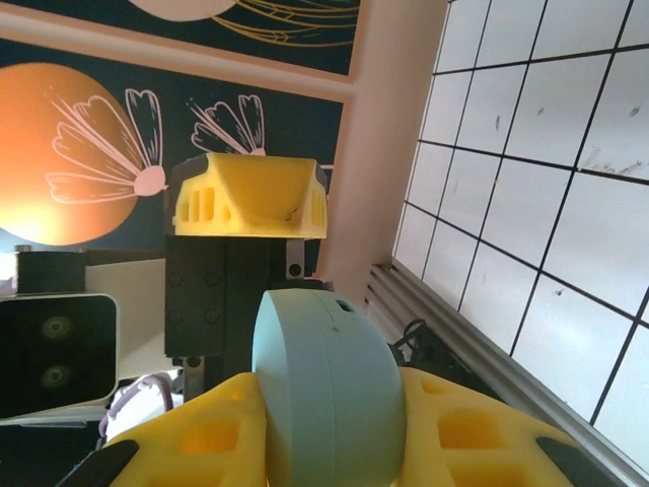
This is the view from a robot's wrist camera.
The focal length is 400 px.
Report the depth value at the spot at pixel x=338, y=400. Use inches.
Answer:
2.8 inches
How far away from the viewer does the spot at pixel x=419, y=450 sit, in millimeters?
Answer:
66 millimeters
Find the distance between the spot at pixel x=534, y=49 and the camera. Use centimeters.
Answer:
42.0 centimeters
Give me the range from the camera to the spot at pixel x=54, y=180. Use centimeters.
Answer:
60.2 centimeters
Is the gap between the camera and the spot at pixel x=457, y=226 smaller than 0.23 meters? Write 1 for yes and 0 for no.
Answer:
0
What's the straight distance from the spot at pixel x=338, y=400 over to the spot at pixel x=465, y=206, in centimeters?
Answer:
48.4 centimeters
